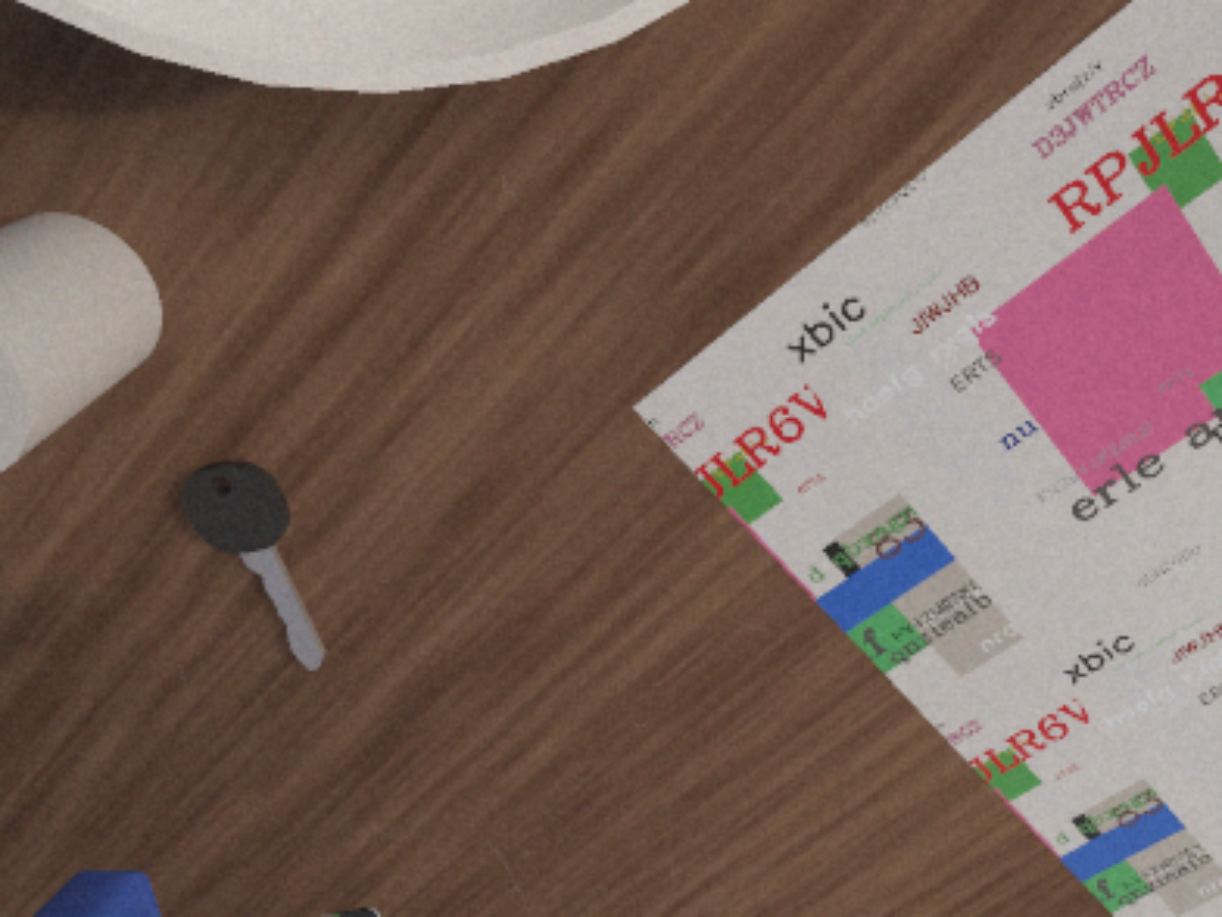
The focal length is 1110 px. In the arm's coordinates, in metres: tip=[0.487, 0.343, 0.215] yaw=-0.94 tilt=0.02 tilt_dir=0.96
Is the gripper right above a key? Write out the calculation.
Key: pixel (254, 538)
Where the gripper would land: (709, 403)
Offset right in the picture ≈ -0.091 m
Offset up in the picture ≈ -0.030 m
Picture right, in the arm's axes = (cos(yaw), sin(yaw)) = (cos(-0.94), sin(-0.94)) = (0.590, -0.808)
Picture up, in the arm's axes = (-sin(yaw), cos(yaw)) = (0.808, 0.590)
Move = offset right × picture right + offset up × picture up = -0.091 × (0.590, -0.808) + (-0.030) × (0.808, 0.590) = (-0.078, 0.056) m
Goal = tip + move = (0.487, 0.343) + (-0.078, 0.056) = (0.409, 0.399) m
Distance to move = √((-0.078)² + 0.056²) = 0.096 m
Lined up (within 0.02 m)? 0.096 ≥ 0.02, so no
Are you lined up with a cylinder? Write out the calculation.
Cylinder: pixel (17, 341)
Where the gripper would land: (709, 403)
Offset right in the picture ≈ -0.102 m
Offset up in the picture ≈ 0.025 m
Picture right, in the arm's axes = (cos(yaw), sin(yaw)) = (cos(-0.94), sin(-0.94)) = (0.590, -0.808)
Picture up, in the arm's axes = (-sin(yaw), cos(yaw)) = (0.808, 0.590)
Move = offset right × picture right + offset up × picture up = -0.102 × (0.590, -0.808) + 0.025 × (0.808, 0.590) = (-0.040, 0.097) m
Goal = tip + move = (0.487, 0.343) + (-0.040, 0.097) = (0.447, 0.440) m
Distance to move = √((-0.040)² + 0.097²) = 0.105 m
Lined up (within 0.02 m)? 0.105 ≥ 0.02, so no
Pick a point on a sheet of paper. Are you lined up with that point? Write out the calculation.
Sheet of paper: pixel (1179, 456)
Where the gripper would land: (709, 403)
Offset right in the picture ≈ 0.092 m
Offset up in the picture ≈ -0.009 m
Picture right, in the arm's axes = (cos(yaw), sin(yaw)) = (cos(-0.94), sin(-0.94)) = (0.590, -0.808)
Picture up, in the arm's axes = (-sin(yaw), cos(yaw)) = (0.808, 0.590)
Move = offset right × picture right + offset up × picture up = 0.092 × (0.590, -0.808) + (-0.009) × (0.808, 0.590) = (0.047, -0.080) m
Goal = tip + move = (0.487, 0.343) + (0.047, -0.080) = (0.534, 0.263) m
Distance to move = √(0.047² + (-0.080)²) = 0.093 m
Lined up (within 0.02 m)? 0.093 ≥ 0.02, so no
